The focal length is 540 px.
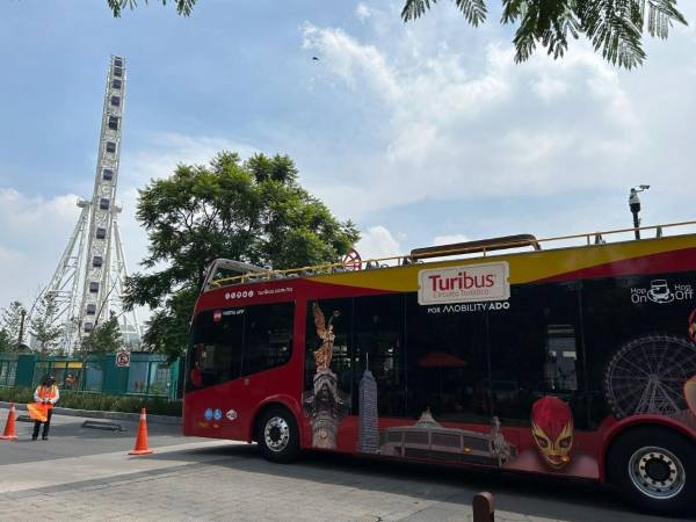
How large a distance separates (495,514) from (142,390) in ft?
64.5

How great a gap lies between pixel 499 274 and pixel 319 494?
4.05m

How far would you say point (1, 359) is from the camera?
103 feet

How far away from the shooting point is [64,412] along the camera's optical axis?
21.2 meters

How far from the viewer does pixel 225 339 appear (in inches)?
432

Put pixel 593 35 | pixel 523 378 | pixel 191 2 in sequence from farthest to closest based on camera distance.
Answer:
pixel 523 378 > pixel 191 2 > pixel 593 35

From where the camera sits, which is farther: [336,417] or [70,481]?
[336,417]

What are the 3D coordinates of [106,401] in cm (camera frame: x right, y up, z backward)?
(-940, -548, -2102)

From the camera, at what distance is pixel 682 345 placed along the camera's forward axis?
657 cm

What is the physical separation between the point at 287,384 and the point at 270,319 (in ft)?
4.28

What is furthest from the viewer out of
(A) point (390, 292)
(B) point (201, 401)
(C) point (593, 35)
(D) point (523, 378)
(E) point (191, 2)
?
(B) point (201, 401)

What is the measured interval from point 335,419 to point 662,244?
564cm

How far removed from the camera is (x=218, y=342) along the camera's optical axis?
11.1m

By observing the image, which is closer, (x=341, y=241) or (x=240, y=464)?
(x=240, y=464)

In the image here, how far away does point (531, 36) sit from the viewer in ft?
8.29

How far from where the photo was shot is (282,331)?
400 inches

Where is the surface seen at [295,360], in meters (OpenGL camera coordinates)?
(-0.96, -1.81, -9.86)

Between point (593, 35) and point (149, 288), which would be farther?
point (149, 288)

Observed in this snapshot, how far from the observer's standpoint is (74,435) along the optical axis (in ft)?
47.4

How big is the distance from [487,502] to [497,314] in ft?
18.0

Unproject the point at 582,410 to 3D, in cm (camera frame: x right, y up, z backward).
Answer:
(306, -194, -704)

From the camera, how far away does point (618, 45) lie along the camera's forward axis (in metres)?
2.34

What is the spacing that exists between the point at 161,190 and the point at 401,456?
14.1m
